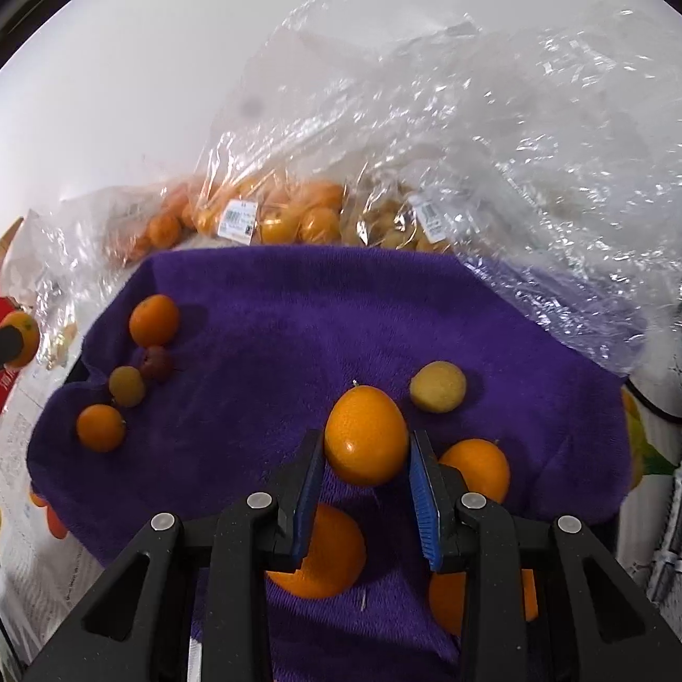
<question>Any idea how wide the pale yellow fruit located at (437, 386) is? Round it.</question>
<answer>3 cm</answer>
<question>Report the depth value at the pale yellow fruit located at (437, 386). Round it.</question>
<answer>14 cm</answer>
